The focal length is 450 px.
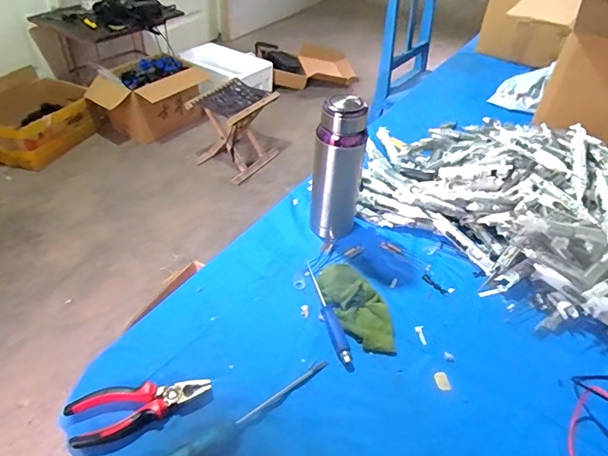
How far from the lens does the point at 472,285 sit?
712 mm

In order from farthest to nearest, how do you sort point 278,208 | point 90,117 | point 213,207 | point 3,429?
point 90,117, point 213,207, point 3,429, point 278,208

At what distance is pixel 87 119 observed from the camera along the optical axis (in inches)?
80.40

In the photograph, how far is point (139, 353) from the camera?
1.939 ft

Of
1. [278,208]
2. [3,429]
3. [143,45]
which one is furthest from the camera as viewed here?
[143,45]

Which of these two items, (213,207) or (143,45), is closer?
(213,207)

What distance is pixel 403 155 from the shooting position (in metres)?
0.944

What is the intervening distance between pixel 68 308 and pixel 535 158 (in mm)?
1353

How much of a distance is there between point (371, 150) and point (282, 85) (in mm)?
1706

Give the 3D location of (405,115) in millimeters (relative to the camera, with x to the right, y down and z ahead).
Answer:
(268, -299, 1184)

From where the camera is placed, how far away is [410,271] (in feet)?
2.411

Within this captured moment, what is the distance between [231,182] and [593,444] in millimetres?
1573

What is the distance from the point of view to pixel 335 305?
0.658m

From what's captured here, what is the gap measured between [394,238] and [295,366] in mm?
309

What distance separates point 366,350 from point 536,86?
0.932 meters

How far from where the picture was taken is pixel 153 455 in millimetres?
491

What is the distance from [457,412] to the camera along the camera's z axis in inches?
21.63

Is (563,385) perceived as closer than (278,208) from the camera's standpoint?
Yes

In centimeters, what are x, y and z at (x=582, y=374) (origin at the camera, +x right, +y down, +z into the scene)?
(37.6, 19.8, 60.2)

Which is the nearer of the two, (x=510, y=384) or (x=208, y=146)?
(x=510, y=384)

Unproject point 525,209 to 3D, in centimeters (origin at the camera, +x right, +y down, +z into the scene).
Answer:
(36.6, -3.1, 73.5)

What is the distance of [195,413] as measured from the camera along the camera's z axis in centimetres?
53.6

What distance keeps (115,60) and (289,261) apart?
80.92 inches
